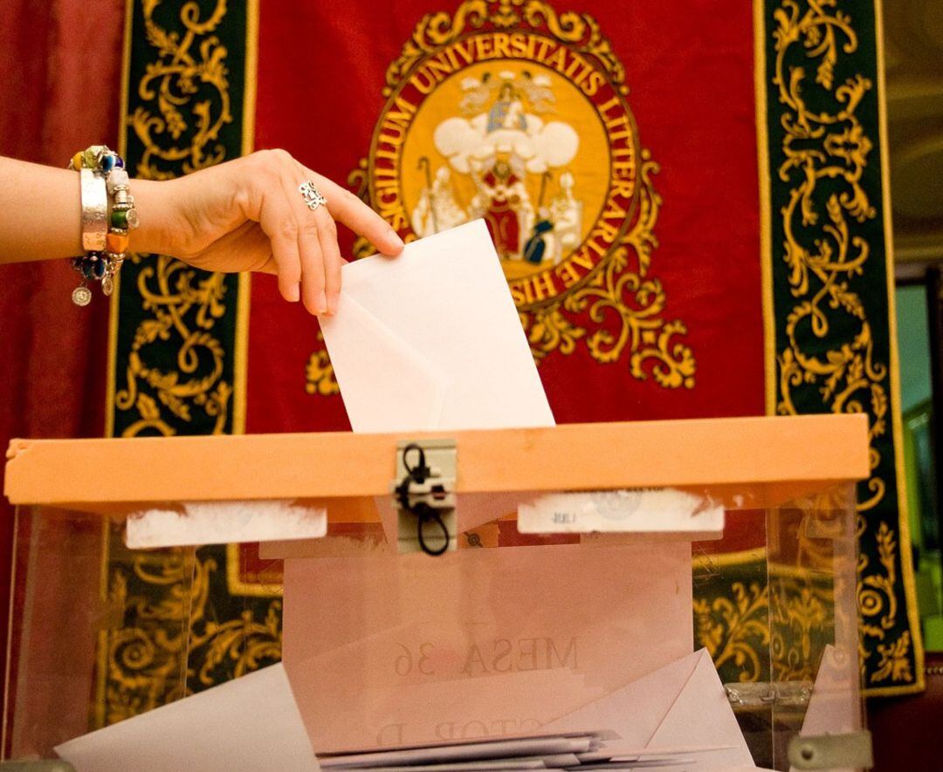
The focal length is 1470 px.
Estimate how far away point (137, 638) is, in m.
0.88
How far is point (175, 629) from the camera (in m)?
0.90
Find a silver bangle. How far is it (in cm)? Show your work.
Location: (93, 210)
Edges: (91, 168), (95, 250)
Span in pixels = sqrt((95 - 91)^2 + (250 - 168)^2) = 82 px
Actual span ≈ 5.6 cm
Depth = focal length * actual span / span in pixels = 1470 * 5.6 / 82 = 100.4 cm
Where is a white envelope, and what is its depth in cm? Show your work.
Location: (434, 340)
Edges: (343, 276), (553, 423)
Span in pixels = sqrt((553 - 343)^2 + (423 - 276)^2) = 256 px
Actual span ≈ 16.4 cm
Depth = focal length * actual span / span in pixels = 1470 * 16.4 / 256 = 94.2 cm
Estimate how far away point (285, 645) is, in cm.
93.6
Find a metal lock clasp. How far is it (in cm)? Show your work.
Location: (425, 495)
Edges: (425, 440), (426, 553)
Span in pixels = sqrt((426 - 425)^2 + (553 - 440)^2) = 113 px
Actual span ≈ 6.2 cm
Depth = focal length * actual span / span in pixels = 1470 * 6.2 / 113 = 80.7 cm
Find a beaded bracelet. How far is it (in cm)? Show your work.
Location: (114, 219)
Edges: (87, 304), (105, 145)
Span in pixels = sqrt((105 - 87)^2 + (304 - 145)^2) = 160 px
Actual span ≈ 10.9 cm
Depth = focal length * actual span / span in pixels = 1470 * 10.9 / 160 = 100.1 cm
